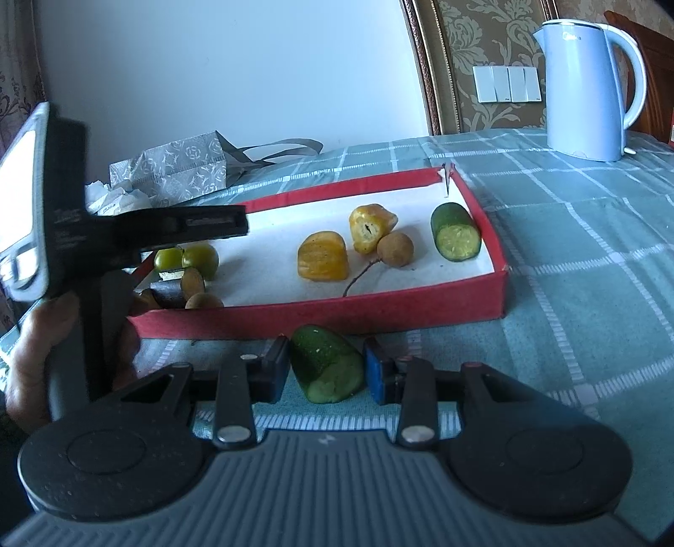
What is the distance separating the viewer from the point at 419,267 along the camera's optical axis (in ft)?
0.748

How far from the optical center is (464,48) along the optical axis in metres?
0.530

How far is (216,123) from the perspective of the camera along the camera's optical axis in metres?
0.773

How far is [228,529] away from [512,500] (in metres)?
0.045

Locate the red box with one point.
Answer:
(320, 318)

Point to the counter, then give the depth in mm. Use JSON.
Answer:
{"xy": [590, 261], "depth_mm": 178}

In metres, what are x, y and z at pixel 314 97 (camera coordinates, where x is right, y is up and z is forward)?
(-0.026, 0.426, 0.705)

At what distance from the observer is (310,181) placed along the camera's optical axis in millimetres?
485

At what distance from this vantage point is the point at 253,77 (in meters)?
0.692

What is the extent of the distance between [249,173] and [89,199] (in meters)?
0.343

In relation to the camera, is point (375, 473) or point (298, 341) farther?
point (298, 341)

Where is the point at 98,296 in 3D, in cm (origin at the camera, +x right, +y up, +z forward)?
(-10.3, -1.3, 11.5)

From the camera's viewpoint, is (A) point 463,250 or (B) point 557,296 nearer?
(B) point 557,296

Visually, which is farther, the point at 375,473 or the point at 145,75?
the point at 145,75

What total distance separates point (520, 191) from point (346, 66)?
0.559 metres

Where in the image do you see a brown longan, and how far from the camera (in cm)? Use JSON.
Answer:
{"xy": [395, 249], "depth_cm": 22.3}

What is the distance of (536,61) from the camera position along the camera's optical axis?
50.0 cm

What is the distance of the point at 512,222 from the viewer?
25.0 centimetres

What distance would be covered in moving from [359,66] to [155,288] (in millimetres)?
686

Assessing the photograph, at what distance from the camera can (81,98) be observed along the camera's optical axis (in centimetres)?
75.0
